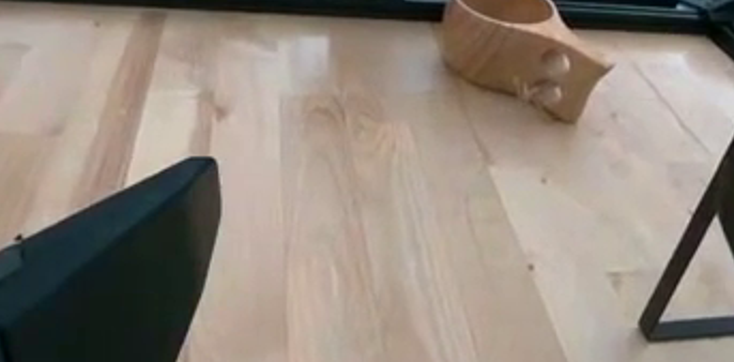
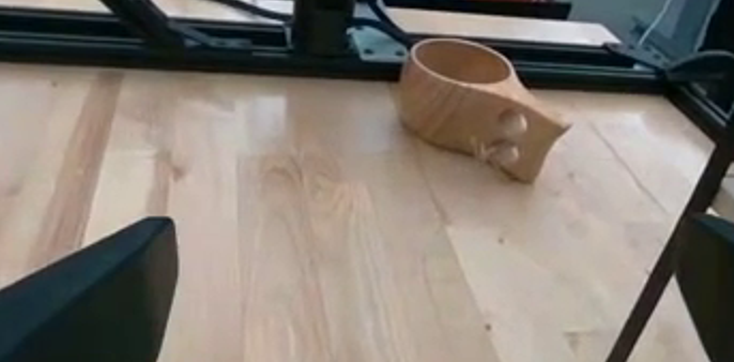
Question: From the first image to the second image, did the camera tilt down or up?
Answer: up

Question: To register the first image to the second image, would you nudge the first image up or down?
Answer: down

